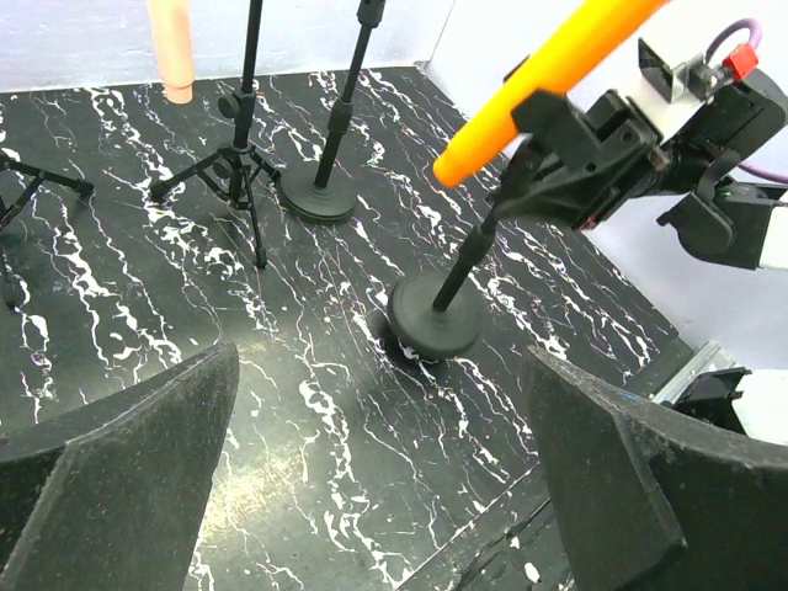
How far must I push the gripper forward so the fingertips line up with the orange microphone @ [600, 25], in centimeters? A rough figure will do. Spell it out. Answer: Twenty-one centimetres.
My fingers vs the orange microphone: how far apart, left to right, in centimeters? A rough figure will do. Spell it out. Answer: Twelve centimetres right.
